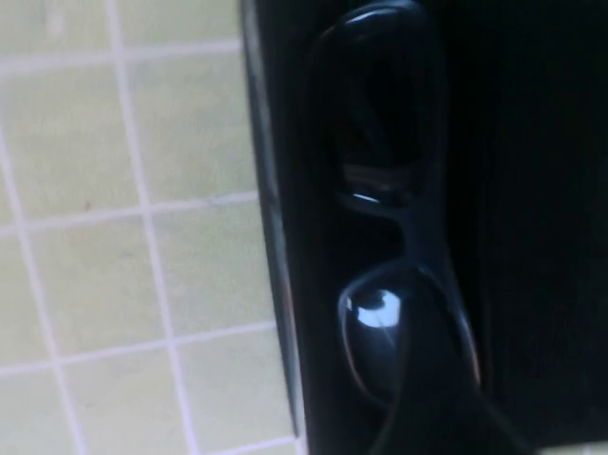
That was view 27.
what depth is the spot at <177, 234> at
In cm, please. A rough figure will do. 20 cm
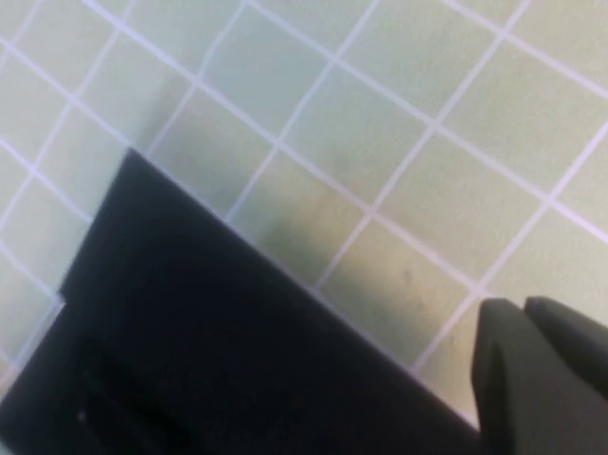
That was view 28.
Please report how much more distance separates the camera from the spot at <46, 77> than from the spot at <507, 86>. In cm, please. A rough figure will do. 7 cm
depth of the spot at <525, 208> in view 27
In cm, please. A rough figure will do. 16 cm
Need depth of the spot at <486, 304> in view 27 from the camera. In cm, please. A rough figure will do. 17 cm
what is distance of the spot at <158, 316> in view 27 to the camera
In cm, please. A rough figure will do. 20 cm
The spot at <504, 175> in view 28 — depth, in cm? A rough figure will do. 21 cm
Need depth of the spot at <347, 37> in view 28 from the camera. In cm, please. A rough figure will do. 23 cm
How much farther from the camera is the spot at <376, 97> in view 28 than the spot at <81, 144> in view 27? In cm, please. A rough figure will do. 4 cm
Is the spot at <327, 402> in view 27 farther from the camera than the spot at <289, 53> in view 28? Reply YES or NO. NO
